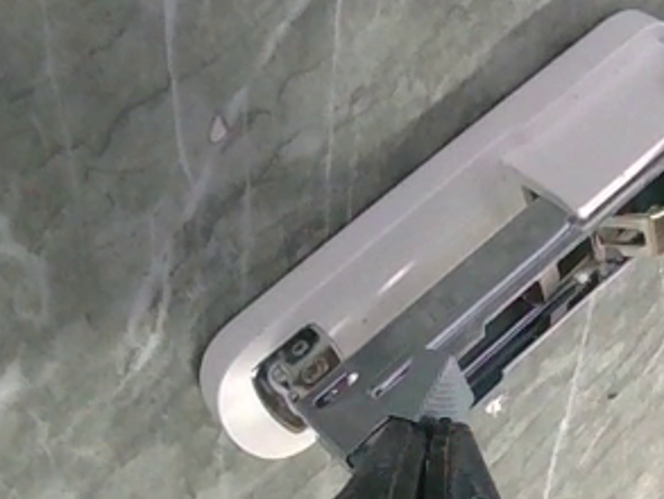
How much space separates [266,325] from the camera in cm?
15.5

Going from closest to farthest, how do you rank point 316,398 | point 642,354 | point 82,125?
point 82,125
point 316,398
point 642,354

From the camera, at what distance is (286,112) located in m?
0.145

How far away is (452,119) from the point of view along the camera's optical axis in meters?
0.165

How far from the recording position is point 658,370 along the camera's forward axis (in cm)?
26.6

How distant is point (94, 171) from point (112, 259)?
1.4 cm

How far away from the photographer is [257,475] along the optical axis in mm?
183

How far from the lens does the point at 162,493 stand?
17.0cm

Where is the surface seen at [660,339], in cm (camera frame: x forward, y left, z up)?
(25.6, -8.9, -2.4)

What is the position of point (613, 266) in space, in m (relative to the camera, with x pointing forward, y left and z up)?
(0.163, -0.048, -0.003)

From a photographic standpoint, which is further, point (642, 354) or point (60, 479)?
point (642, 354)

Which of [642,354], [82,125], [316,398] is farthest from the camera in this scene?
[642,354]

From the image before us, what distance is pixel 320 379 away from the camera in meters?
0.153

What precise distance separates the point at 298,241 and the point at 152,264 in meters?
0.025

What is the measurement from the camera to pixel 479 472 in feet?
0.380

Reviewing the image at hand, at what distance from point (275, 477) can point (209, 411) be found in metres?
0.037

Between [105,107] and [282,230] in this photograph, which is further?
[282,230]

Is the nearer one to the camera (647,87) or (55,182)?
(55,182)

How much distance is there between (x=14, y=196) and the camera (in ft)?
0.418

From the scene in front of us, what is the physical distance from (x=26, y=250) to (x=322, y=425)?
0.048 meters

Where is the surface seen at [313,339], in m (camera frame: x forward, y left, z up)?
(0.155, 0.002, -0.014)

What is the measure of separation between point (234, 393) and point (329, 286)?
22mm
